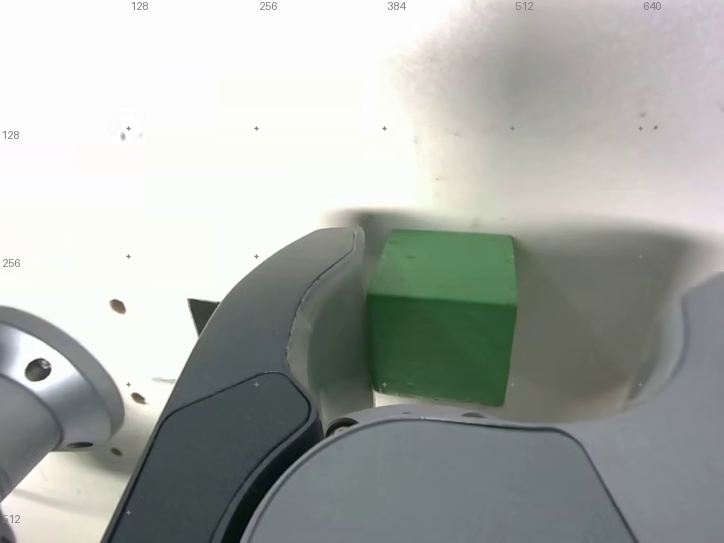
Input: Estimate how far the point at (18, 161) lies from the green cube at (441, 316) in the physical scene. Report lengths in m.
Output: 0.180 metres.
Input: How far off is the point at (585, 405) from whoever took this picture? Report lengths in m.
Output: 0.174 metres.
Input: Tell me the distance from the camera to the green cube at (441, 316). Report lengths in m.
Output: 0.119 metres.
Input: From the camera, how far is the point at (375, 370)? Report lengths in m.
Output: 0.132 metres.
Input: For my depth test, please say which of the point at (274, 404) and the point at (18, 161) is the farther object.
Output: The point at (18, 161).
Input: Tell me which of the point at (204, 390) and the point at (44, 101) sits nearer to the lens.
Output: The point at (204, 390).
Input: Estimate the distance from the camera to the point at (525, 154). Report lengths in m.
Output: 0.130 metres.
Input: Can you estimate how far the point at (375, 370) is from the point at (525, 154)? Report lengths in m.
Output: 0.078 metres.
